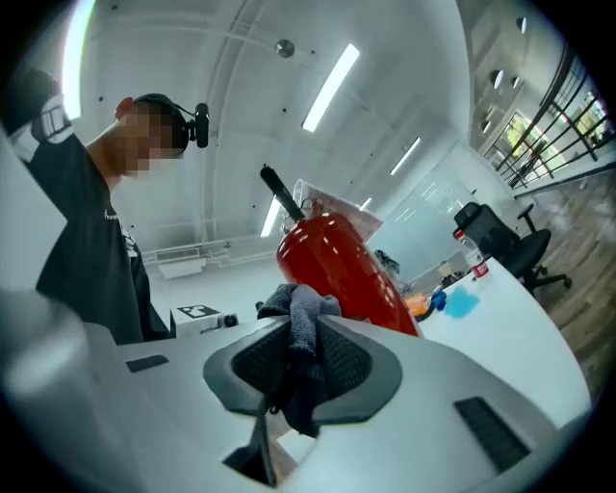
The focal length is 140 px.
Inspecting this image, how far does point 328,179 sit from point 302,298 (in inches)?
175.72

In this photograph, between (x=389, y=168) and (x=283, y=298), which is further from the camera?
(x=389, y=168)

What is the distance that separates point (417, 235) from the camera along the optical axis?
163.07 inches

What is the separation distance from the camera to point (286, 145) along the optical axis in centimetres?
258.8

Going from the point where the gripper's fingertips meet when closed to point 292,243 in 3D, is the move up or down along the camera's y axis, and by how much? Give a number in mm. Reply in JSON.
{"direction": "up", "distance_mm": 55}

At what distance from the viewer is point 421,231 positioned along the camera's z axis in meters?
4.04

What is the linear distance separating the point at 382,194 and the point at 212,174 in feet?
17.86

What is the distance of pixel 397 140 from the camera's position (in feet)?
11.40

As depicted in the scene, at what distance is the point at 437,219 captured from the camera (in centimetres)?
360.2

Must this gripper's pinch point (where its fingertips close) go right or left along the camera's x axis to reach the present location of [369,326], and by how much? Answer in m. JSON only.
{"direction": "right", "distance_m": 0.046}

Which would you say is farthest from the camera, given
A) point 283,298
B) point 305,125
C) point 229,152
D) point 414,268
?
point 414,268

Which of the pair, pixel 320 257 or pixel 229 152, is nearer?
pixel 320 257

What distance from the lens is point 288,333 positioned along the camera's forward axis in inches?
3.70

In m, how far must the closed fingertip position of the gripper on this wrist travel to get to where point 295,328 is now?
0.01

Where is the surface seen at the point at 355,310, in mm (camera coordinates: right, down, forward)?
(52, 68, 139)

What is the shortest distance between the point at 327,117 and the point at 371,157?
2.30m

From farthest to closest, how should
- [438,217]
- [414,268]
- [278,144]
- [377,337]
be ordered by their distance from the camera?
[414,268] → [438,217] → [278,144] → [377,337]

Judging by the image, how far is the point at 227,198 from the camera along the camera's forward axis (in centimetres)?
289.5

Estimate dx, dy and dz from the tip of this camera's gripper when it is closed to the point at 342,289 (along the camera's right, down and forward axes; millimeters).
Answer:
(46, -5, 44)

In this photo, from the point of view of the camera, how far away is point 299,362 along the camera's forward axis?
88 millimetres

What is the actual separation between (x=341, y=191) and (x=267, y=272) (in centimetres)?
365.2

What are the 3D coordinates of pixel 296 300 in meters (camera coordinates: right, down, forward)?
(-0.007, 0.043, 0.108)

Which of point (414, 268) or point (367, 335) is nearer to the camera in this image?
point (367, 335)

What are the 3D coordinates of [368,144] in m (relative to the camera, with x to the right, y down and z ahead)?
(1.782, -2.865, 3.498)

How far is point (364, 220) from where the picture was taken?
212 mm

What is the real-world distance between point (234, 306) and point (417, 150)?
7.19 m

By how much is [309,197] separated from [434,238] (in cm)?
534.6
